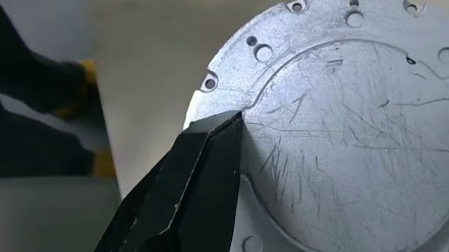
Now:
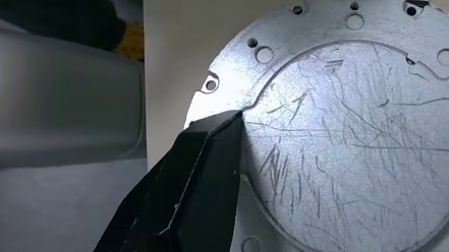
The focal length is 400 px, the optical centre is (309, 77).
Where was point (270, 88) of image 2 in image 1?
moved
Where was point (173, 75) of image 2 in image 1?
[143, 161]
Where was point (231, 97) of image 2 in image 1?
moved
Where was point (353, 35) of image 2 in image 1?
moved
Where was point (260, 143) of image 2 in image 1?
moved
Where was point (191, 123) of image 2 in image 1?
on the gripper
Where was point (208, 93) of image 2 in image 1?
on the gripper
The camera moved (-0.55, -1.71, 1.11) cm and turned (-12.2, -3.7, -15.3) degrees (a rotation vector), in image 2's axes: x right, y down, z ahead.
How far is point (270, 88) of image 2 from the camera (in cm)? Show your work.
In image 1: it moved, so can't triangulate
Depth: about 10.5 cm
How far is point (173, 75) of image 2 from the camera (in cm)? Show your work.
In image 1: (143, 161)
Lens distortion: small
Without the rotation = (143, 161) rotated by (12.2, 3.7, 15.3) degrees = (169, 33)
Parallax in y = 33 - 75 = -42 px
Pixels from centre = 33 - 77 = -44 px
Depth = (focal length * move down - pixels from centre * move ahead) / parallax = (400 * (-1.71) - (-44) * 1.11) / (-42) = (-684 - (-48.84)) / (-42) = -635.16 / (-42) = 15.1 cm
